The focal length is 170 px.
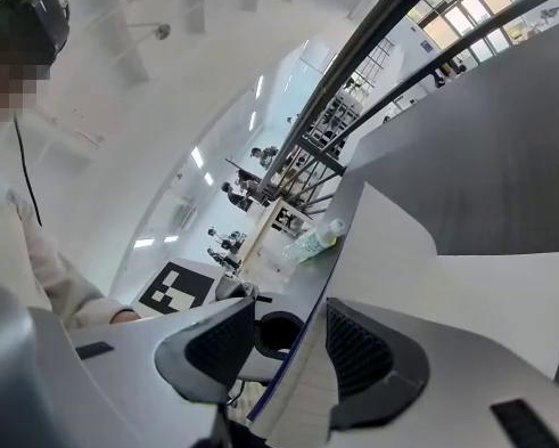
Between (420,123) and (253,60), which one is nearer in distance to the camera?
(420,123)

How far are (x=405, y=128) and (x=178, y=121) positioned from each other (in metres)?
2.823

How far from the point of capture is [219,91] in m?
2.302

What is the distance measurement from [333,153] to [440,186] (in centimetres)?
321.1

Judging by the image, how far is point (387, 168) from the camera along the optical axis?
38.4 cm

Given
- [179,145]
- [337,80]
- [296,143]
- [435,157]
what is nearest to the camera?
[435,157]

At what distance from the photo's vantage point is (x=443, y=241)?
18.1 cm

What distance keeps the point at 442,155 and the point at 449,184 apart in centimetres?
7.9

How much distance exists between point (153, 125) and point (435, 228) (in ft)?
10.152

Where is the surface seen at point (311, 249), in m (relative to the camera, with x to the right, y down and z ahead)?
(0.084, 0.067, 0.449)

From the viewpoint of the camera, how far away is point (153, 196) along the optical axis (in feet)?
6.670

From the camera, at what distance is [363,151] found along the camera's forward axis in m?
0.558

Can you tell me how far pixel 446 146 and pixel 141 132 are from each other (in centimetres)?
310.9

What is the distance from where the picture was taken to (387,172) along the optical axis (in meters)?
0.377

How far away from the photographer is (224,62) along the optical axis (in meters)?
2.305

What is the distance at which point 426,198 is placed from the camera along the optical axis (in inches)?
9.41

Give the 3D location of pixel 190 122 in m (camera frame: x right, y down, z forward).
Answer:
(-1.334, -1.477, 2.178)

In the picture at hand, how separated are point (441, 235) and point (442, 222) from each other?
2.1 cm

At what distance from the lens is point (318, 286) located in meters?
0.403

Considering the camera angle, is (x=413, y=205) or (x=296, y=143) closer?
(x=413, y=205)

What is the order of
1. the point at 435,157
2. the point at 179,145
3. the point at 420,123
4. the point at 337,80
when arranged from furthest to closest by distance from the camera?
the point at 179,145, the point at 337,80, the point at 420,123, the point at 435,157

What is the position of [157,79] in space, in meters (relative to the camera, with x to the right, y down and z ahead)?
(-2.020, -2.291, 1.950)

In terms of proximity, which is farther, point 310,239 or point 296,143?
point 296,143
